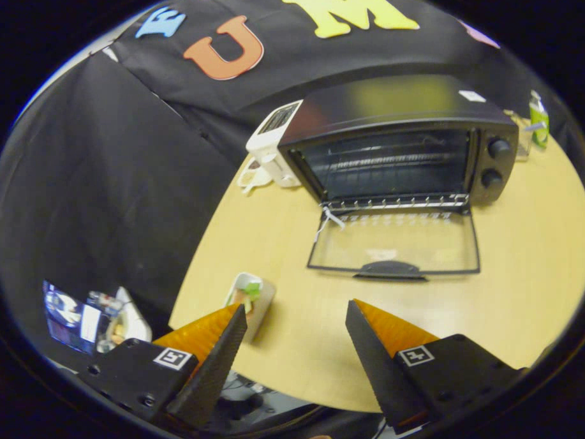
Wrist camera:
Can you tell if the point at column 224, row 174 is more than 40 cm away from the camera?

Yes.

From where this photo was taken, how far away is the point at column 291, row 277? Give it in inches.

14.1 in.

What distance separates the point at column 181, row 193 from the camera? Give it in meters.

0.796 m.

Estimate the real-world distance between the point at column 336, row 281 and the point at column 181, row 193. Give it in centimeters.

77.4 cm.

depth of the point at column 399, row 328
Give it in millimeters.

88 mm.

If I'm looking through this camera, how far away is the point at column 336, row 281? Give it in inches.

12.4 in.

